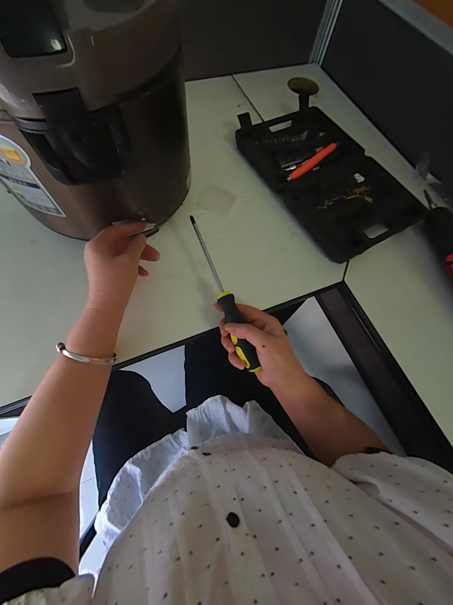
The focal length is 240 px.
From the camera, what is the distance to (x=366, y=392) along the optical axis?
48.7cm

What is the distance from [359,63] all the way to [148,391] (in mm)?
960

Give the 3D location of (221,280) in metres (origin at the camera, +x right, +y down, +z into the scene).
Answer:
(-0.007, -0.036, 0.380)

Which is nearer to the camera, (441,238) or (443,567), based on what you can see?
(443,567)

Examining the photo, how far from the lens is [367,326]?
1.209ft

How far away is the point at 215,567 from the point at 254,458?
0.094 m

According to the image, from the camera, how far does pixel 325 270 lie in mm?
394

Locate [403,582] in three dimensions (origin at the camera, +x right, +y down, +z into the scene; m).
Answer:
(0.118, 0.186, 0.157)

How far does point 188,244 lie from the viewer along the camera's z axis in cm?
39.7

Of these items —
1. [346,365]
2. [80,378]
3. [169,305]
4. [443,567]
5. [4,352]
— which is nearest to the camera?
[443,567]

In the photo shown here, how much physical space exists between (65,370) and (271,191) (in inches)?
16.76

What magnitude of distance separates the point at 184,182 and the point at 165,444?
1.610ft

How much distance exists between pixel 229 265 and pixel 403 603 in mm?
363

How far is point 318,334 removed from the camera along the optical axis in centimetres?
57.8

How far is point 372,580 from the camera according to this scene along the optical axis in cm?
15.9

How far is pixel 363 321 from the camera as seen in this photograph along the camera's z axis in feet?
1.222

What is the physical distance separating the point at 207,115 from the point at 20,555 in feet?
2.318

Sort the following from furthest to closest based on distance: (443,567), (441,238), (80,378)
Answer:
(441,238), (80,378), (443,567)

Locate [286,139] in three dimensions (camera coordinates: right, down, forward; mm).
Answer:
(119, -324, 467)

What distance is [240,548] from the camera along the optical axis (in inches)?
7.38

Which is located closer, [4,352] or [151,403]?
[151,403]

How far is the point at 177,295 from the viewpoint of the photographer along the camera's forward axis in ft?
1.177

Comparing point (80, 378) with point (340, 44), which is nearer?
point (80, 378)
